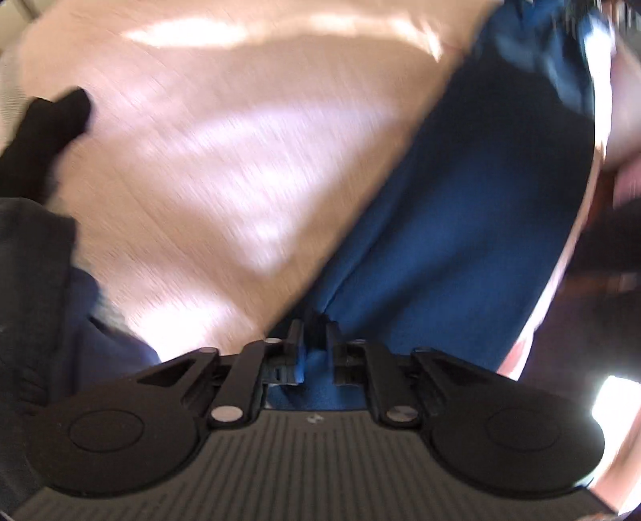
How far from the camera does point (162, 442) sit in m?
0.05

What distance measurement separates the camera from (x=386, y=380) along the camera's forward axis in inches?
3.05

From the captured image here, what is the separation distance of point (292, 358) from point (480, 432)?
70 mm

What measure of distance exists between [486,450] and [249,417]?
2.09 inches

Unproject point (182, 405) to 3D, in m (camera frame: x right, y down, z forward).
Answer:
(-0.034, 0.034, 0.063)

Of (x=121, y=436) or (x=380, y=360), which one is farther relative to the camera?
(x=380, y=360)

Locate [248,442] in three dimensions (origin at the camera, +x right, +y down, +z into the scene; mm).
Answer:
(-15, 36, 53)

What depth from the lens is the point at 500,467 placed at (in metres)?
0.04

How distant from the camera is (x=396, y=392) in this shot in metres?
0.07

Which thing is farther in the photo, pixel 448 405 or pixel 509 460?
pixel 448 405

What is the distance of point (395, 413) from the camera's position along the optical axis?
0.06 m

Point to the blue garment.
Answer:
(461, 225)

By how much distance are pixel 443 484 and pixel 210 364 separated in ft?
0.24

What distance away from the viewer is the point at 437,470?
0.04 m

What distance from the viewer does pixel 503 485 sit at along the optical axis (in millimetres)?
36

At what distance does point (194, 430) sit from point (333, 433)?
0.100 feet

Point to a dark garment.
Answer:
(36,249)

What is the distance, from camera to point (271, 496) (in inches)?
1.58
